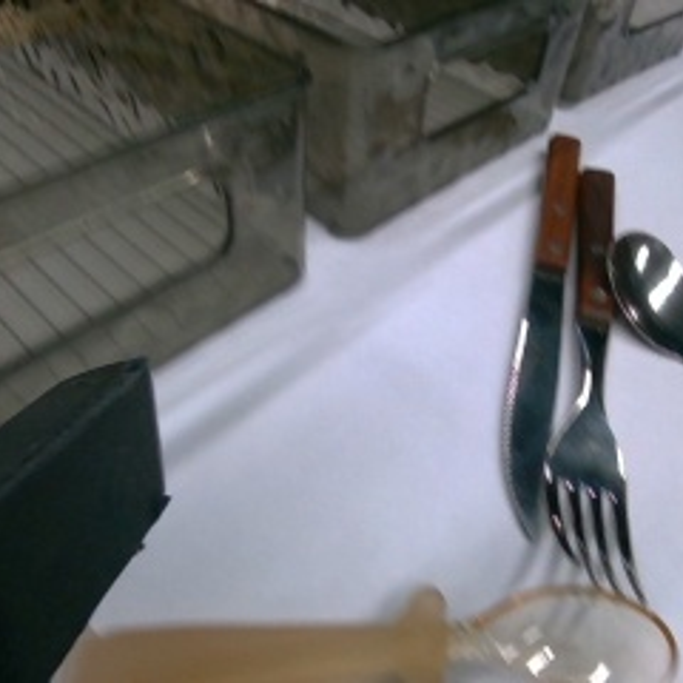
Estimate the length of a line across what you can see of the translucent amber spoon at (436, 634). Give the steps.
True span ≈ 13.2 cm
Edges: (118, 634), (670, 634)
Apparent span = 670 - 118 = 552 px
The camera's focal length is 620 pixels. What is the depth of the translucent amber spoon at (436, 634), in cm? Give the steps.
Distance = focal length · true span / apparent span = 620 · 13.2 / 552 = 14.8 cm
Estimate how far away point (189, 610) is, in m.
0.150
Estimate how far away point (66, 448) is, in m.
0.066
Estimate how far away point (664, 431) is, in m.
0.201
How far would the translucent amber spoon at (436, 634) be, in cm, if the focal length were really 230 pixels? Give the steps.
Distance = focal length · true span / apparent span = 230 · 13.2 / 552 = 5.5 cm
